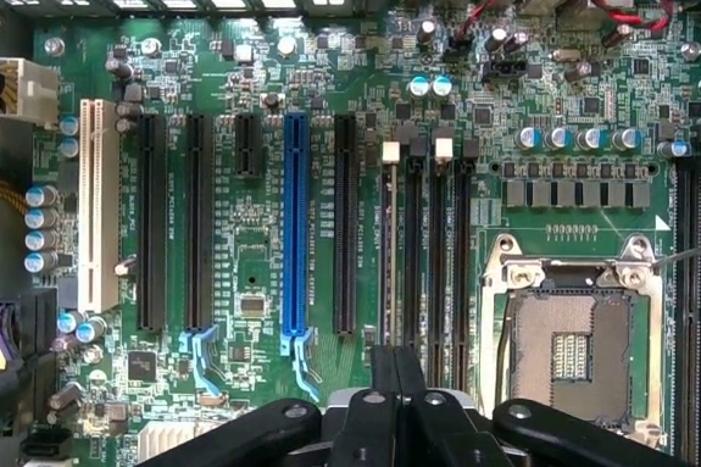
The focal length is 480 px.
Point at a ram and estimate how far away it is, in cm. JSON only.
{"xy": [389, 238], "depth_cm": 20.3}
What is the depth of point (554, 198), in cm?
19.9
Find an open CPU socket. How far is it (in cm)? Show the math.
Position in the image: (573, 339)
Opposite edges: (480, 340), (661, 340)
Span in pixels = 661 − 480 = 181 px
Actual span ≈ 7.7 cm
Depth = focal length × actual span / span in pixels = 480 × 7.7 / 181 = 20.4 cm
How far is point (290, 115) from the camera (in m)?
0.196
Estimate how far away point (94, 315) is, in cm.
20.5
